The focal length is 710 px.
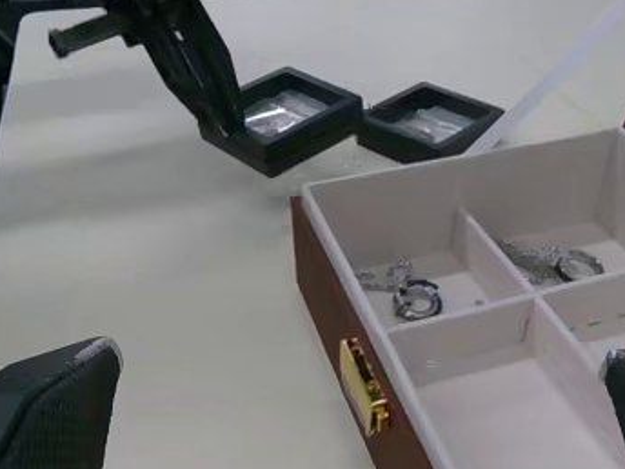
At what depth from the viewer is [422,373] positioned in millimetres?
290

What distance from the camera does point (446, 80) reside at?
53.8cm

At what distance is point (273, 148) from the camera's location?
0.379 metres

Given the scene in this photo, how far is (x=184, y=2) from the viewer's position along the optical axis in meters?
0.372

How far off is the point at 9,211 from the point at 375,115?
0.758 ft

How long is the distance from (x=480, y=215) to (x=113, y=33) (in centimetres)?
21.4

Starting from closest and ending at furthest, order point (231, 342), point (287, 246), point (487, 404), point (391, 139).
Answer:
point (487, 404), point (231, 342), point (287, 246), point (391, 139)

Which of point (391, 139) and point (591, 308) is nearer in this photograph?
point (591, 308)

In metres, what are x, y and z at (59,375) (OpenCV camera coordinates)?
(-0.029, 0.016, 0.081)

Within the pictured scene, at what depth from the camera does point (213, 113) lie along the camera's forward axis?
15.07 inches

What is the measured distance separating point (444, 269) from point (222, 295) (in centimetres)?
10.9

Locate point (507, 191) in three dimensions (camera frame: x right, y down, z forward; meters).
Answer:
(0.094, -0.020, 0.347)

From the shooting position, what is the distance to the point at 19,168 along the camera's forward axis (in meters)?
0.460

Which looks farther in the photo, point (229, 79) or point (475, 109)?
point (475, 109)

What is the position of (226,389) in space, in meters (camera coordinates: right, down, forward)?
(-0.037, 0.066, 0.298)

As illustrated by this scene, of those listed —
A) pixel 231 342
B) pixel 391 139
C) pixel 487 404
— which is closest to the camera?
pixel 487 404

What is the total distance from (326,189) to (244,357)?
84 mm

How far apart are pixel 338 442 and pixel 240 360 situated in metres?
0.063

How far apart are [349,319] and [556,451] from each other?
0.301ft

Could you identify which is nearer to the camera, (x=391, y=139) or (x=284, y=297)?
(x=284, y=297)

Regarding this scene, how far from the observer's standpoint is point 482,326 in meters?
0.291

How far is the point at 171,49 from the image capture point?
0.375 meters

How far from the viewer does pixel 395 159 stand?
0.448 m
